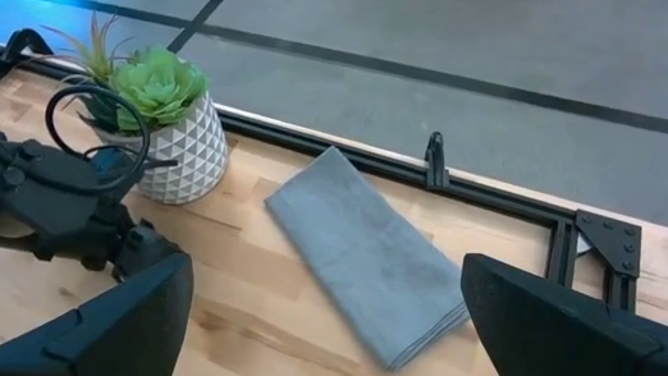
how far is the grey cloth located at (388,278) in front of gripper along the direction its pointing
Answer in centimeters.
28.9
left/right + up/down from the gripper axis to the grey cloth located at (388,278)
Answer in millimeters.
81 right; 176 down
